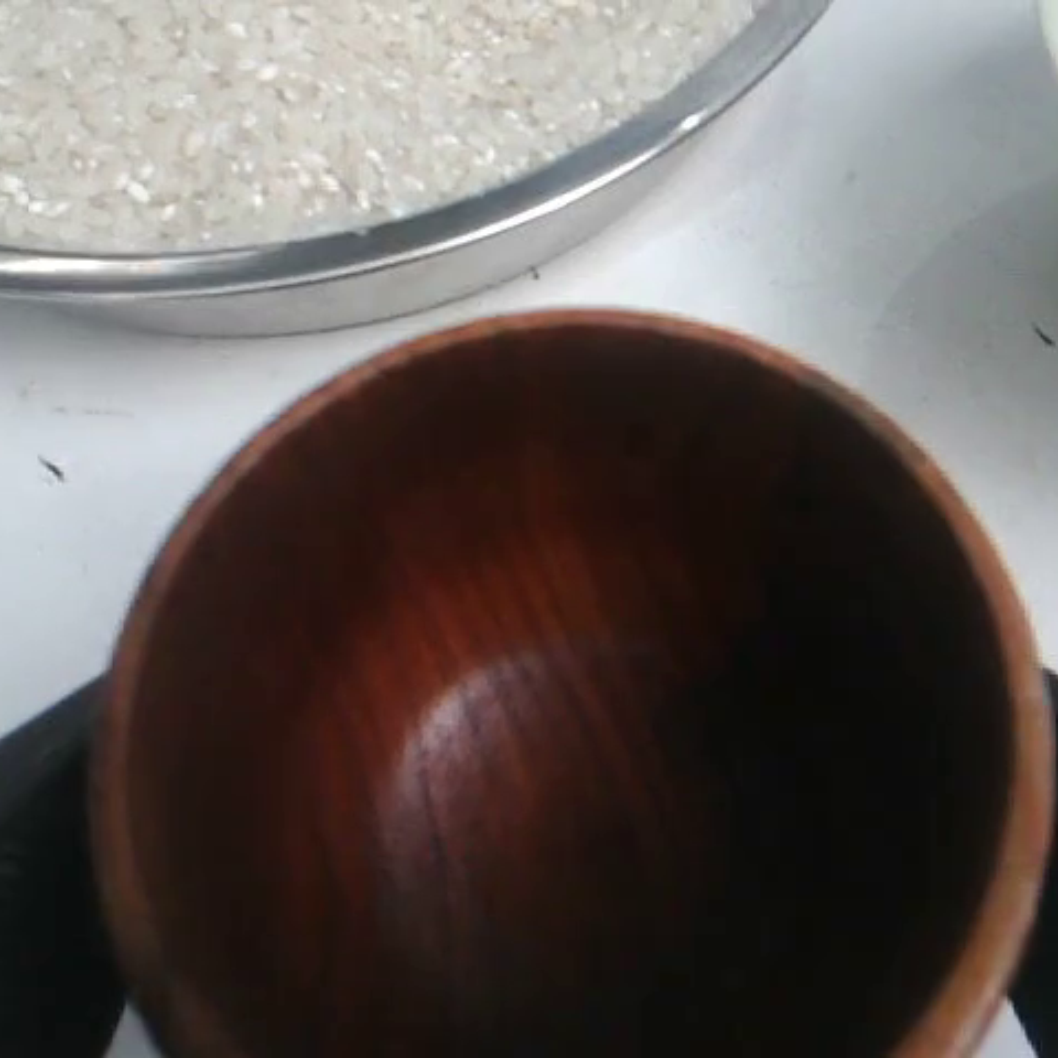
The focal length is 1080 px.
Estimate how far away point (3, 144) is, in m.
0.174
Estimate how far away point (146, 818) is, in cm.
8.0
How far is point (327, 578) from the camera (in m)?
0.107
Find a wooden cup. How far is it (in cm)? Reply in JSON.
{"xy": [571, 706], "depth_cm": 12.7}
